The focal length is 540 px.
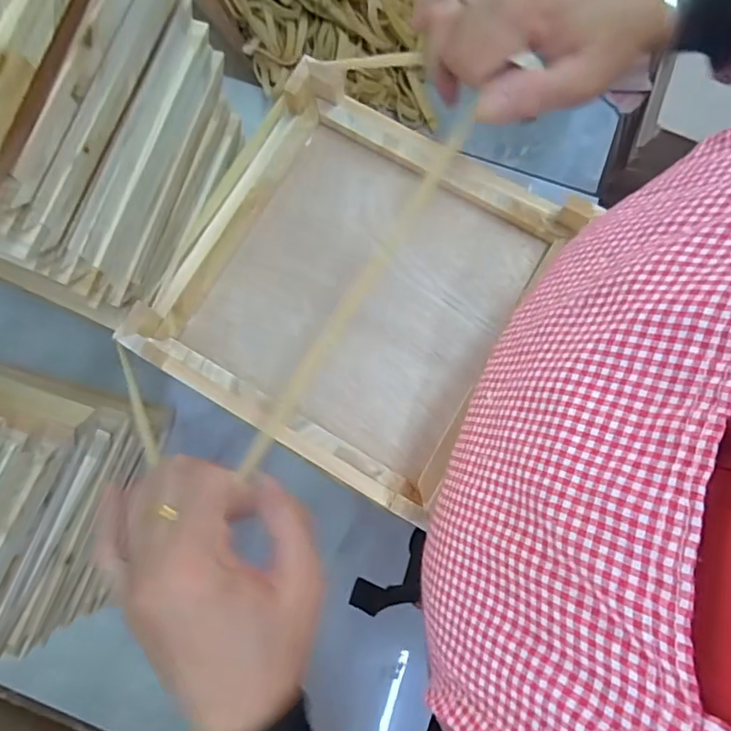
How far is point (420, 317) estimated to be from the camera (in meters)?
0.321

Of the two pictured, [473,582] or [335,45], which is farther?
[335,45]

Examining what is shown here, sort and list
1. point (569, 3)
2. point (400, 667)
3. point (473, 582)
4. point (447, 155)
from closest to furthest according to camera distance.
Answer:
point (473, 582) → point (569, 3) → point (447, 155) → point (400, 667)

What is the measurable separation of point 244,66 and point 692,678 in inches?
36.08

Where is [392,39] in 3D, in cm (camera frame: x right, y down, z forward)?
(3.5, -42.5, 70.5)

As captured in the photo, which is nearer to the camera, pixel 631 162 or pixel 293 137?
pixel 293 137

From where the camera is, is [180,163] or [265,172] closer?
[265,172]

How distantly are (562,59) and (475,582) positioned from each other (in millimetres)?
266

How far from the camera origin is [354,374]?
315 millimetres

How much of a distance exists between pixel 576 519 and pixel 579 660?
1.51 inches

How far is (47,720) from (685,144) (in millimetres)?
1010

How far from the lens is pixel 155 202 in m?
0.452

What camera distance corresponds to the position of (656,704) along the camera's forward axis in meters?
0.133

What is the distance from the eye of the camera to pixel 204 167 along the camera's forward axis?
20.32 inches

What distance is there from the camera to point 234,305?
12.83 inches

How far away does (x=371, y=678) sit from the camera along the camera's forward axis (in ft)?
1.995

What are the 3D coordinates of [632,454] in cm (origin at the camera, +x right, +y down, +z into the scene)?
(8.0, 2.6, 16.1)

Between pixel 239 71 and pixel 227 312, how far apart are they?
0.670 metres

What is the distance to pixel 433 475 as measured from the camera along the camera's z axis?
29.3 centimetres

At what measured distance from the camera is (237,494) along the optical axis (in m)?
0.264

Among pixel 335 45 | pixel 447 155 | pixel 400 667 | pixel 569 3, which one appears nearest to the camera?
pixel 569 3

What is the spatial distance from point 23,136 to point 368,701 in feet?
2.011

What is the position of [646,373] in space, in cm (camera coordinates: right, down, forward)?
(8.8, 0.2, 17.0)
